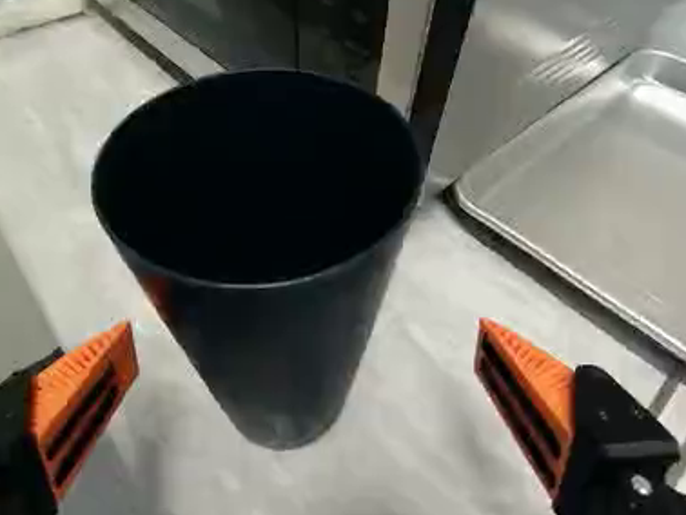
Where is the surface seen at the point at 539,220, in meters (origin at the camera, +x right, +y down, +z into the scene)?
(0.138, -0.026, 0.320)

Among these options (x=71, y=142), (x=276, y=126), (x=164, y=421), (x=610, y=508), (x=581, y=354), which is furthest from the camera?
(x=71, y=142)

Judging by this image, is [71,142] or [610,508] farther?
[71,142]

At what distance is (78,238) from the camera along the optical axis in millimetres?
304

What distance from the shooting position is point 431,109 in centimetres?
22.1

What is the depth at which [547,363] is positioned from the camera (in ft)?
0.507

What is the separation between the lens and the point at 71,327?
0.872 feet

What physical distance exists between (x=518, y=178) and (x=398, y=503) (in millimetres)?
241

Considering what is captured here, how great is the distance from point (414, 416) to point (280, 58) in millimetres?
225

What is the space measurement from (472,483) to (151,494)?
0.162m

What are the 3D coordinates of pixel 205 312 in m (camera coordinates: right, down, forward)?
(-0.034, 0.014, 0.106)

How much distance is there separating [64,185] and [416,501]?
13.25 inches

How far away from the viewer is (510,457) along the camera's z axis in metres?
0.237

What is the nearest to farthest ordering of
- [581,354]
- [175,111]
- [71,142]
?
[175,111] < [581,354] < [71,142]

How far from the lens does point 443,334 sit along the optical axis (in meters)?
0.275

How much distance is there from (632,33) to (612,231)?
0.205 metres

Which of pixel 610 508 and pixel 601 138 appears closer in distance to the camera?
pixel 610 508

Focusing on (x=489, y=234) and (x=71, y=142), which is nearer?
(x=489, y=234)

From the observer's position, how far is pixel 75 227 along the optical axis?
30.9cm

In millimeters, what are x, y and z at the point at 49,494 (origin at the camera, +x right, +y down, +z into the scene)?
(-83, 67, 118)

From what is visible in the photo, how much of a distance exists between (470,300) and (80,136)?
0.354 metres

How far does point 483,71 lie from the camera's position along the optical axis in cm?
23.3

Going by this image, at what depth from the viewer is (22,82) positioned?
1.343ft
